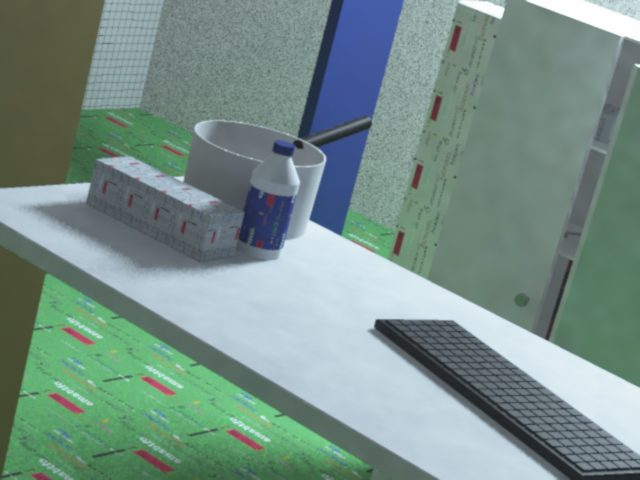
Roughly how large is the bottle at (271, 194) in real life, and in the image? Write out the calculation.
True size: about 16.8 cm
Edge pixels: (256, 257), (285, 141)
Size in the image = sqrt((285 - 256)^2 + (257 - 141)^2) = 120 px
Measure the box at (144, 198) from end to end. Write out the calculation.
True size: about 23.4 cm
Edge pixels: (93, 174), (236, 243)
Size in the image = sqrt((236 - 93)^2 + (243 - 174)^2) = 159 px
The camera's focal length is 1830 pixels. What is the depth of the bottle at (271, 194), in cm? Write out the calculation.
Depth = focal length * true size / size in the image = 1830 * 16.8 / 120 = 256.2 cm
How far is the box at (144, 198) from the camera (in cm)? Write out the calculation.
Depth = focal length * true size / size in the image = 1830 * 23.4 / 159 = 269.3 cm
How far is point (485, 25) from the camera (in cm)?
424.4
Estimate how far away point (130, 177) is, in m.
2.545
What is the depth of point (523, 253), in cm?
357.4
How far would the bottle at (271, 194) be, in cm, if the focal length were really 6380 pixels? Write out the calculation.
Depth = focal length * true size / size in the image = 6380 * 16.8 / 120 = 893.2 cm
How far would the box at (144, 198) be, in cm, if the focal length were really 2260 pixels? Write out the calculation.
Depth = focal length * true size / size in the image = 2260 * 23.4 / 159 = 332.6 cm
